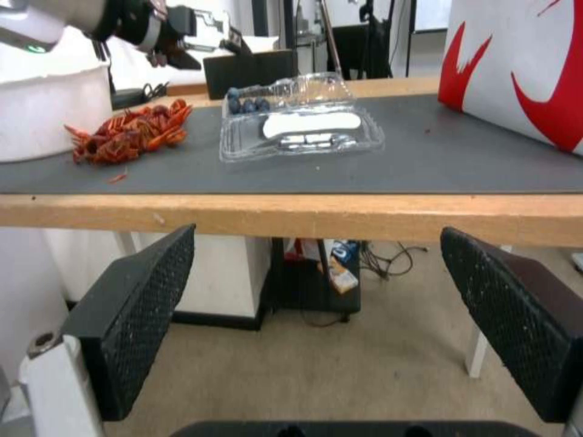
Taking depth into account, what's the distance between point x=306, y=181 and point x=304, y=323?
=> 1.03 m.
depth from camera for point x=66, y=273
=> 1.39 m.
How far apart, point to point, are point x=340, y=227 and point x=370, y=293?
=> 1.18 m.
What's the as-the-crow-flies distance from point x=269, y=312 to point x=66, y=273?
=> 0.99 m.
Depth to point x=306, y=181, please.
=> 0.31 m.
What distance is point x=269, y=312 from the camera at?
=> 1.34 m.
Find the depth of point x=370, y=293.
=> 1.37 m.
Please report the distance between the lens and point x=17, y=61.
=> 0.96 m.
